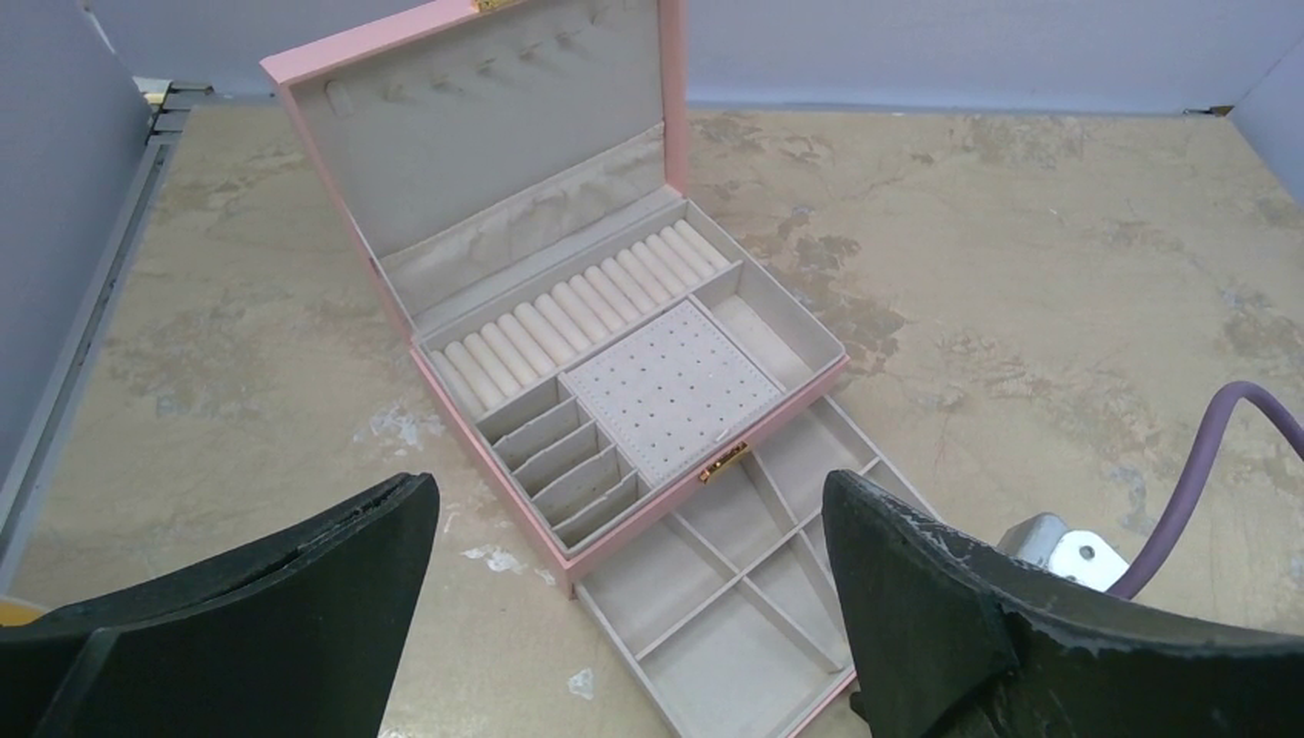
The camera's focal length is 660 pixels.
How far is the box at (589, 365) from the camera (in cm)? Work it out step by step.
Physical size ≈ 23.3 cm
Opposite edges: (457, 432), (769, 275)
Apparent size = sqrt((769 - 457)^2 + (432 - 275)^2) = 349 px
Distance from the camera = focal length * physical size / apparent size = 660 * 23.3 / 349 = 44.1 cm
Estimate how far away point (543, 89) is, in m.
0.38
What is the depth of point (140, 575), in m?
0.40
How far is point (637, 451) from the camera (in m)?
0.39
